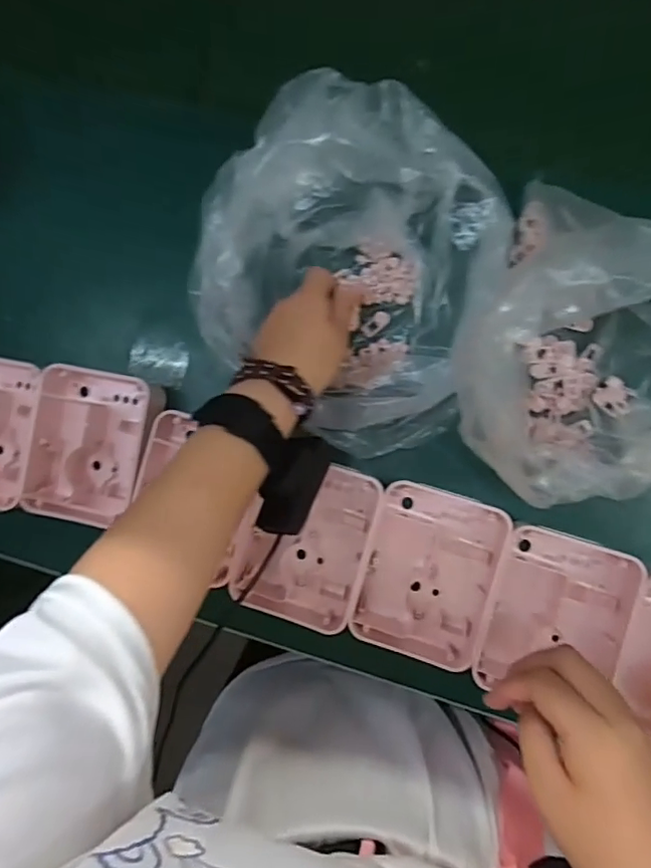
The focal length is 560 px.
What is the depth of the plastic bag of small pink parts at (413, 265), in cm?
42.4
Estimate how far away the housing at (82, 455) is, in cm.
49.6
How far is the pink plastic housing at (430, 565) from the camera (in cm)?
44.6
